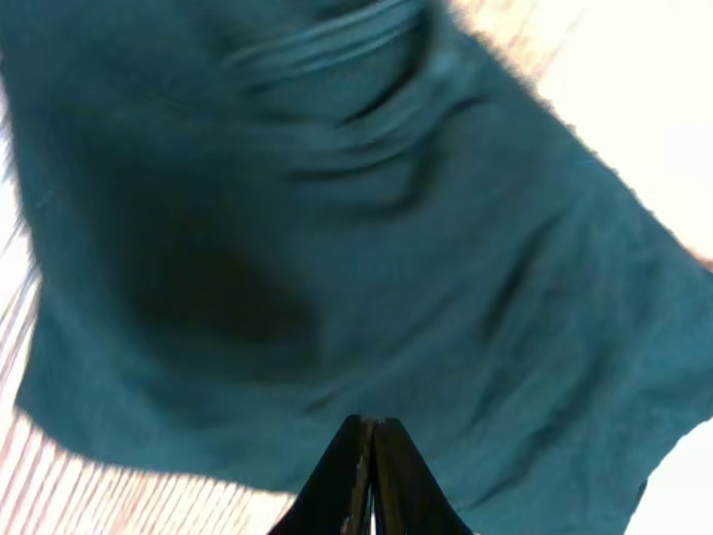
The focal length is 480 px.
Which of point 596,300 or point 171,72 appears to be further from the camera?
point 596,300

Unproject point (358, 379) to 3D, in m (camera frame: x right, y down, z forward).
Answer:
(0.001, 0.034, 0.147)

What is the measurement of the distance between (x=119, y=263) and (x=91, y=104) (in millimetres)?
40

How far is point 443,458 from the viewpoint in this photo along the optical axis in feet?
0.523

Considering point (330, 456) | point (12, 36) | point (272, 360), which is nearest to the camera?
point (330, 456)

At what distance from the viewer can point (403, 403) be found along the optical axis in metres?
0.152

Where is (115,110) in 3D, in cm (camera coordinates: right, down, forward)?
(-5.8, -3.8, 11.7)

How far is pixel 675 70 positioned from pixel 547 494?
0.477 ft

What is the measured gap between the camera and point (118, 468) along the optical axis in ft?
0.497

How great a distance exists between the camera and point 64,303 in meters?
0.131

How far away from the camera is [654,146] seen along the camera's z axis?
0.139 m

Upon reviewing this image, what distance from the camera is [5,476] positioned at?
149 mm

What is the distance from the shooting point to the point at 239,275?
13.3 cm

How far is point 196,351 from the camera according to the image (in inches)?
5.42

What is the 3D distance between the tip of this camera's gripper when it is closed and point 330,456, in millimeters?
24

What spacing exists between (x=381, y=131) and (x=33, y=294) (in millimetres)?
102

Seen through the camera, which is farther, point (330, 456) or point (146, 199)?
point (146, 199)

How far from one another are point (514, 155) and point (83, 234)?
0.117m

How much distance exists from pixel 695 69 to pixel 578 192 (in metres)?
0.047

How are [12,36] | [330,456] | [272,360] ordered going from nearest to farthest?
[330,456] < [12,36] < [272,360]

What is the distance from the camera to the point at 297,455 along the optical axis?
0.154 m

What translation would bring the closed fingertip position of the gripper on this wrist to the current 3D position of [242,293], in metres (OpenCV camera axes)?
(-0.034, -0.027, 0.040)

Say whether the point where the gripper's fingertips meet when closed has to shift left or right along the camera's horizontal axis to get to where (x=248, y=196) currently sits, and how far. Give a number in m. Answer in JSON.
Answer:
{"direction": "left", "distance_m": 0.031}

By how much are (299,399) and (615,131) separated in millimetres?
122

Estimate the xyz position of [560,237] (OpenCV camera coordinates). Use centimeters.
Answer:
(6.1, -0.9, 14.2)

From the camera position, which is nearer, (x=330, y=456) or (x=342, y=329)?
(x=330, y=456)

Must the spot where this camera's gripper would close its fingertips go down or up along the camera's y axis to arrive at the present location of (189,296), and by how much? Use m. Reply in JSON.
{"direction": "up", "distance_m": 0.027}
